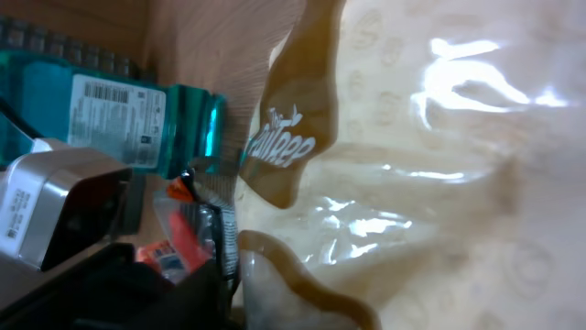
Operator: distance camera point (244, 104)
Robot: Estimated at 193 mm.
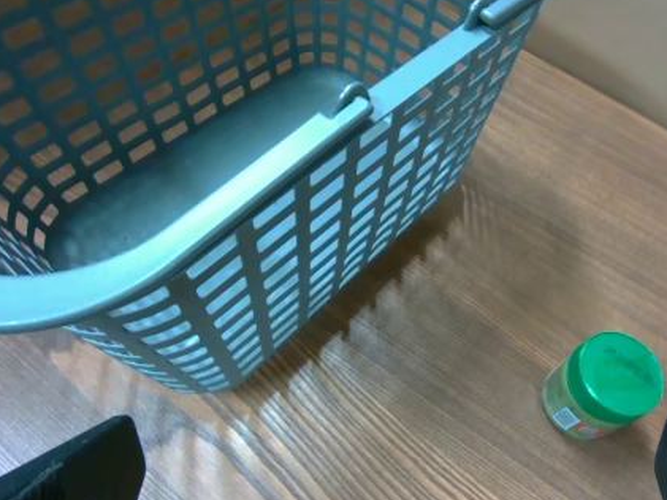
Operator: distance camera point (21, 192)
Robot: Estimated at 458 mm.
